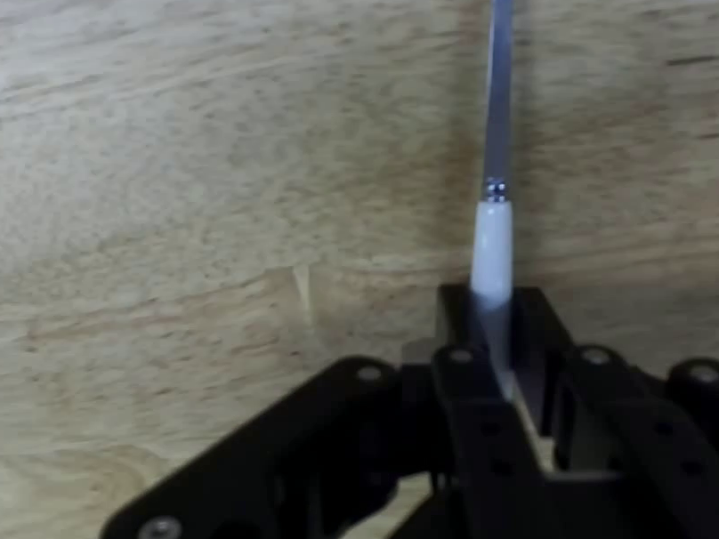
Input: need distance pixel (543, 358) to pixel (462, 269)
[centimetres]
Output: Approximately 4.3cm.
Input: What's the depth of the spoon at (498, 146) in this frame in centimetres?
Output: 16.0cm, roughly.
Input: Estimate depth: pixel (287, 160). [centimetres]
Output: Roughly 16.9cm.
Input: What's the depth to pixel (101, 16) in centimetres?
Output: 16.0cm or so.
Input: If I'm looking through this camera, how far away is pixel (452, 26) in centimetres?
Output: Close to 15.3cm.
